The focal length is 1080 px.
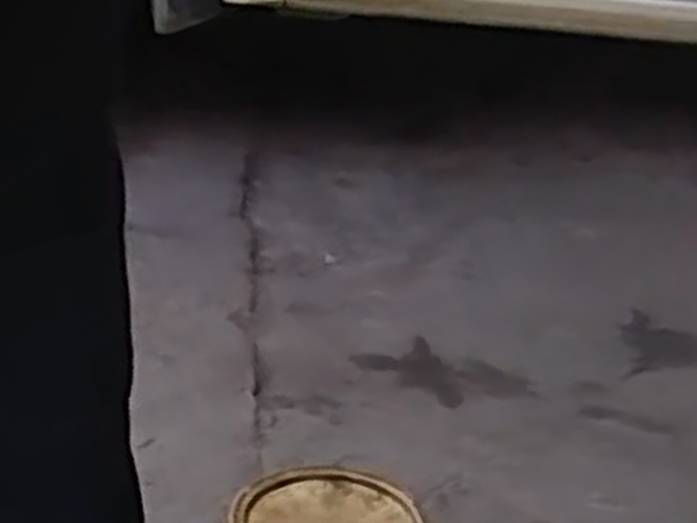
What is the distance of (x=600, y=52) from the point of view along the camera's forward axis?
1.787 m

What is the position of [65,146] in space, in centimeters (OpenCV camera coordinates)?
(-10.0, -4.0, 39.7)

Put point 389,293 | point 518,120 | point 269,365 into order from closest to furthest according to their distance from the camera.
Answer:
1. point 269,365
2. point 389,293
3. point 518,120

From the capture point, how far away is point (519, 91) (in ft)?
5.892

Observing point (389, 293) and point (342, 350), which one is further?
point (389, 293)

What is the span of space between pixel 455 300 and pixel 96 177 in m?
0.856

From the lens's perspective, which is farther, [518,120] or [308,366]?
[518,120]

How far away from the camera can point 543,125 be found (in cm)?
175.4

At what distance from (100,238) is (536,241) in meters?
1.188

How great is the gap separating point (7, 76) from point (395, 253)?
0.936 m

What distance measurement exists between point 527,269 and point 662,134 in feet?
1.158

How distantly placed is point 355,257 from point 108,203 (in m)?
0.911

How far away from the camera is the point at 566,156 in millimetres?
1719

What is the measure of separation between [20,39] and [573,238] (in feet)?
4.065

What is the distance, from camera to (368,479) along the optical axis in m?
0.690

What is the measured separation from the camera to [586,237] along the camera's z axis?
5.059ft

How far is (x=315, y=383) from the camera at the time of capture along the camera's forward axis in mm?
1035

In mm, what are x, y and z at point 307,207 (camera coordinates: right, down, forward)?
(-53, -68, 1441)

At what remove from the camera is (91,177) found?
0.402m

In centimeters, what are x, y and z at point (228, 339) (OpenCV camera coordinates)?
(-12.0, 8.0, 109.8)

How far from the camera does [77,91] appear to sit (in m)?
0.393

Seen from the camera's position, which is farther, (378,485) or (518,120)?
(518,120)

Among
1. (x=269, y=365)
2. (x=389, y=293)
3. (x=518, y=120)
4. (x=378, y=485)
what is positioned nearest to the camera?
(x=378, y=485)
